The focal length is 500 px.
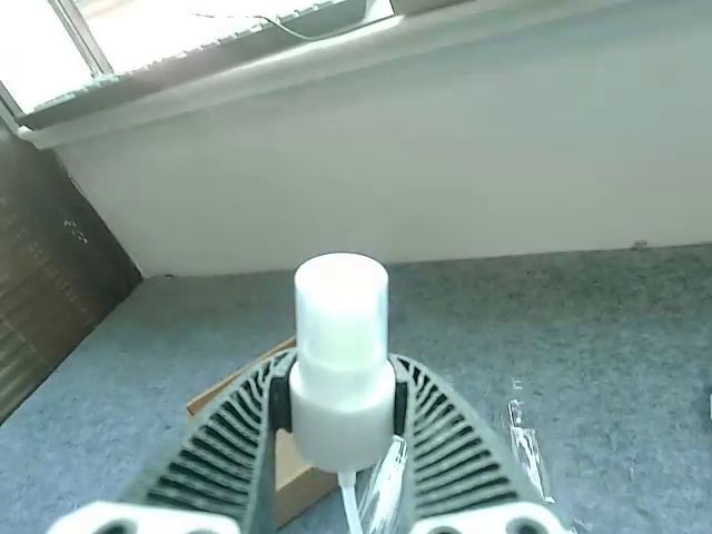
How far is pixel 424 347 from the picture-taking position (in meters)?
0.483

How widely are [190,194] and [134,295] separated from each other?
0.752 feet

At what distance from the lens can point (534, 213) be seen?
1.659ft

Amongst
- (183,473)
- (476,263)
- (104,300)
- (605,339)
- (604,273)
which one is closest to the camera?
(183,473)

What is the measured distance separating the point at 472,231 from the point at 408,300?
10.1 centimetres

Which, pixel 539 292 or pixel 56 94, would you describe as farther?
pixel 56 94

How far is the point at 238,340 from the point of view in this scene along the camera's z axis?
0.591m

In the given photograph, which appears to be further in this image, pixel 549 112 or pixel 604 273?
pixel 604 273

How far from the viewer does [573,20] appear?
0.383 m

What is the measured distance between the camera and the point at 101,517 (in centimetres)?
7.0

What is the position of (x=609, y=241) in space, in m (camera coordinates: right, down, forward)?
(0.239, -0.026, 0.502)

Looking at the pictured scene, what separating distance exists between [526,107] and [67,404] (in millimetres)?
607

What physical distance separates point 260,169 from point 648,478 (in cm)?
46.3

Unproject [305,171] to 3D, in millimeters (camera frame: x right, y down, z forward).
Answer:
(-71, -106, 553)

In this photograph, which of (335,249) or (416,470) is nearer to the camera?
(416,470)

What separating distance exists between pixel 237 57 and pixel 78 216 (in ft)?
1.307

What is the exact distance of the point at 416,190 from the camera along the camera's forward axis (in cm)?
52.8

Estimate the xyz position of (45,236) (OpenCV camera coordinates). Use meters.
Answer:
(-0.435, -0.042, 0.674)

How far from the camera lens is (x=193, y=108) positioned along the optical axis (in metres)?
0.520

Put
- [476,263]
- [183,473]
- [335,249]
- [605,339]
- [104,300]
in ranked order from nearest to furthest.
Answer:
[183,473]
[605,339]
[476,263]
[335,249]
[104,300]

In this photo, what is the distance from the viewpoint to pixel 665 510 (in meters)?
0.313

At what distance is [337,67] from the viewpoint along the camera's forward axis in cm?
43.7

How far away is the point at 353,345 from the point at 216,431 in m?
0.032
